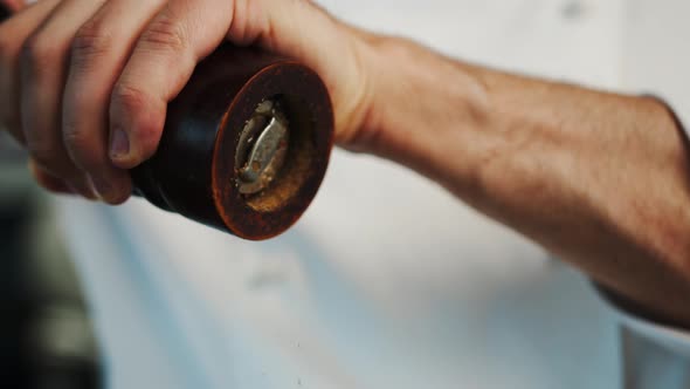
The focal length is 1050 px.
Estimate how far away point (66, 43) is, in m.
0.39
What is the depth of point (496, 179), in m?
0.49
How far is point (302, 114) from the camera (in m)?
0.36
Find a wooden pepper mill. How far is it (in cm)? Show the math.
Position in the image: (242, 145)
Opposite edges: (179, 213), (312, 70)
Size in the image = √((312 - 179)² + (213 - 70)²) = 195 px
Physical size ≈ 6.5 cm
Distance = focal length × physical size / size in the image = 1050 × 6.5 / 195 = 35.0 cm
